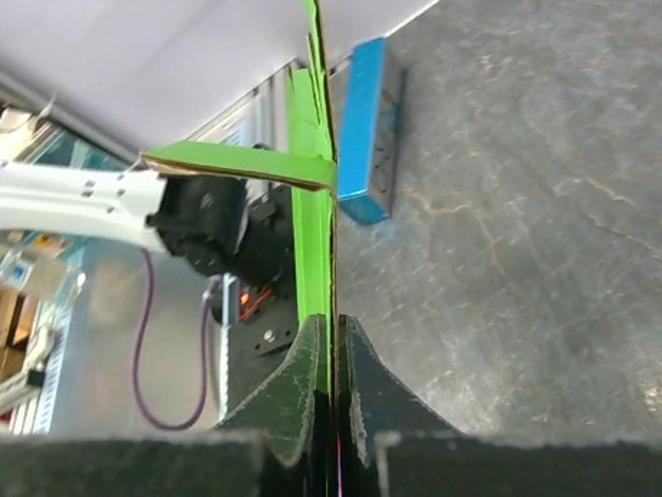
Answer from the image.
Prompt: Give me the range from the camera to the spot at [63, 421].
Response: around 0.746 m

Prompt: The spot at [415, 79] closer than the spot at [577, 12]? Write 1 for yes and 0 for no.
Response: 0

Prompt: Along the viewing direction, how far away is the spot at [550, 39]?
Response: around 0.497 m

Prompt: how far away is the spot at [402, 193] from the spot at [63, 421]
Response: around 0.553 m

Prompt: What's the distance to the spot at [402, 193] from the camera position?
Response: around 0.532 m

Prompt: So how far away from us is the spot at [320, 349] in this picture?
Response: around 0.117 m

